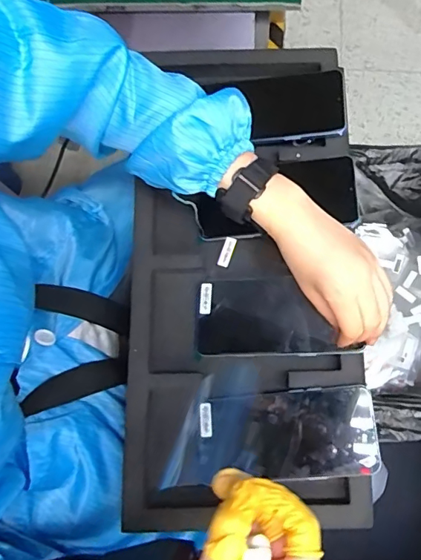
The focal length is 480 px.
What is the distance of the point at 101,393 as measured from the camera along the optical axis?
1.669 ft

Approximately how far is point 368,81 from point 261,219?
1.047 metres

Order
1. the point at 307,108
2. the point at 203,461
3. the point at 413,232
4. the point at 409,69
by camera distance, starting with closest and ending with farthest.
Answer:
the point at 203,461 → the point at 307,108 → the point at 413,232 → the point at 409,69

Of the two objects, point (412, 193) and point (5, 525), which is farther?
point (412, 193)

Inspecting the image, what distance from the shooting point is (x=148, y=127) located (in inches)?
15.27

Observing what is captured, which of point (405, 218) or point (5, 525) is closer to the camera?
point (5, 525)

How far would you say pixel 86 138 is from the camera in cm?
41.8

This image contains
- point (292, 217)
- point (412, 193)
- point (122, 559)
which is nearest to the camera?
point (122, 559)

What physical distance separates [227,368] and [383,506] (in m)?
0.759

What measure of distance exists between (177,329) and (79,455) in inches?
5.73

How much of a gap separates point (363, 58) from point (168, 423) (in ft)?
3.869

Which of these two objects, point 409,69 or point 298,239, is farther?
point 409,69

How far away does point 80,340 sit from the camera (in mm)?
519

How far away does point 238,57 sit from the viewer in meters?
0.525

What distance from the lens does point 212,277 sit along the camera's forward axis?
0.487 metres

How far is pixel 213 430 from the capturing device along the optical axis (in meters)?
0.454

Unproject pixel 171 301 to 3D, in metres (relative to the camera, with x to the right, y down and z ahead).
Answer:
(-0.038, 0.022, 0.495)

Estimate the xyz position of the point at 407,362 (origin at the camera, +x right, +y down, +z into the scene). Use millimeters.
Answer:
(280, 117, 649)

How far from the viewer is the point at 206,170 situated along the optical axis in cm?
38.7

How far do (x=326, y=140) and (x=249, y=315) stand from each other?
0.666 feet

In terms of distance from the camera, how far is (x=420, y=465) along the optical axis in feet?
3.351

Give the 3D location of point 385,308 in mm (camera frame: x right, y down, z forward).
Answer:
(149, 24, 390)

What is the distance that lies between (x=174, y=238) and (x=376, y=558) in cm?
83.6
